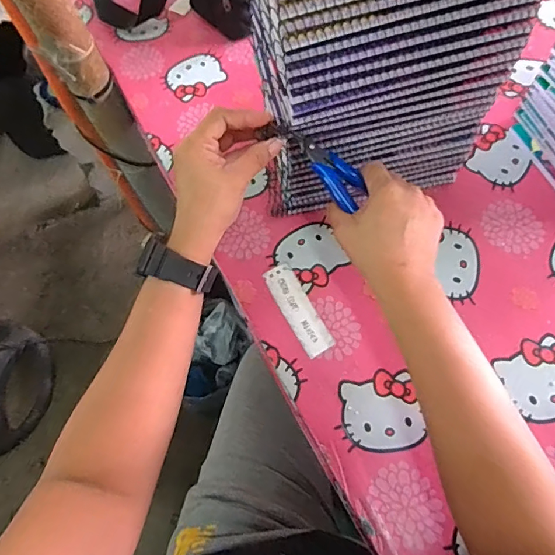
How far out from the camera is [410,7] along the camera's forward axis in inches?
11.85

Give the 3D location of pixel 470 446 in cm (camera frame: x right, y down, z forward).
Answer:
(13.2, 11.5, 30.3)

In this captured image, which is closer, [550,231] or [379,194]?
[379,194]

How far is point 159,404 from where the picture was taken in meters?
0.359

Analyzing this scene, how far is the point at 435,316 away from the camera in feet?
1.075

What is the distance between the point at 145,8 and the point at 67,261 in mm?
1045

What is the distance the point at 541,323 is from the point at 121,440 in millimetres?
402

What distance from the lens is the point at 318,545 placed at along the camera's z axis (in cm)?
47.8

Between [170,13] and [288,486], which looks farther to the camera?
[170,13]

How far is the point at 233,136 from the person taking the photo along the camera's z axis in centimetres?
38.3

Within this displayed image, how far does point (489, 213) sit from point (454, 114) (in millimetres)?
140

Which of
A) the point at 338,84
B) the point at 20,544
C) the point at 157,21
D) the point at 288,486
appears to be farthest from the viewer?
the point at 157,21

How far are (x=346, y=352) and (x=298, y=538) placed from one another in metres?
0.215

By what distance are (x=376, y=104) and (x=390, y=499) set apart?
13.56 inches

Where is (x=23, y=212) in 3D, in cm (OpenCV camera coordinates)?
(-88.2, -22.7, 156.6)

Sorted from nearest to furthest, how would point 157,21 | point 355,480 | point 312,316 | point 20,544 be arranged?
point 20,544
point 355,480
point 312,316
point 157,21

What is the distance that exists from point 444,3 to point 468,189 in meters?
0.249

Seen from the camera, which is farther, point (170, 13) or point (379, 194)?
point (170, 13)

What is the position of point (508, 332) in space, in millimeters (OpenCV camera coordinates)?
(231, 55, 441)

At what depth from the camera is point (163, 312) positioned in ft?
1.170

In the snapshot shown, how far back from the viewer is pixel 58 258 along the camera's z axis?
1473 mm

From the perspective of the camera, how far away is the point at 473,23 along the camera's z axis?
323mm

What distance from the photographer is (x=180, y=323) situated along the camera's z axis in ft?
1.198
